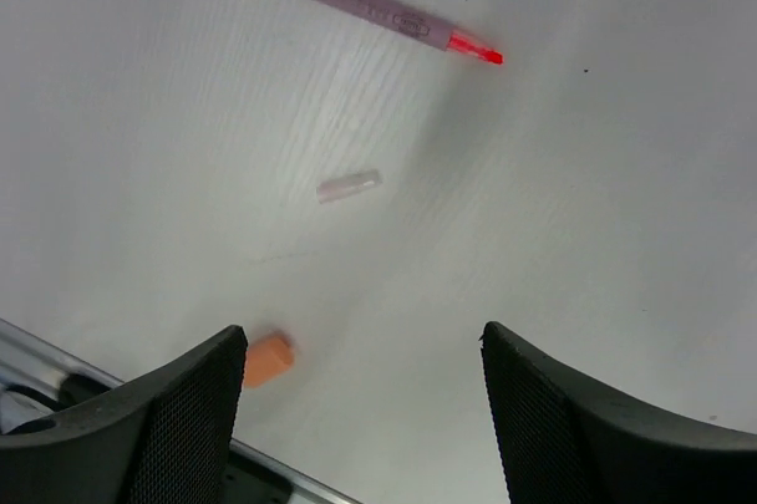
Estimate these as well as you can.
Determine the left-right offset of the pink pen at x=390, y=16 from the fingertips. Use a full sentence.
Lining my fingers up with the pink pen at x=390, y=16 takes a sideways move of 1.3 cm right.

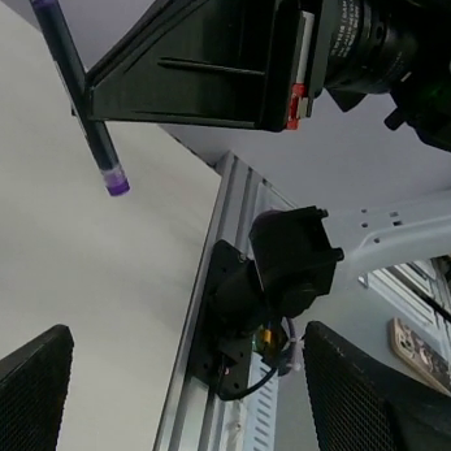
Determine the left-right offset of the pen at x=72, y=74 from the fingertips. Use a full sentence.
Lining my fingers up with the pen at x=72, y=74 takes a sideways move of 4.1 cm left.

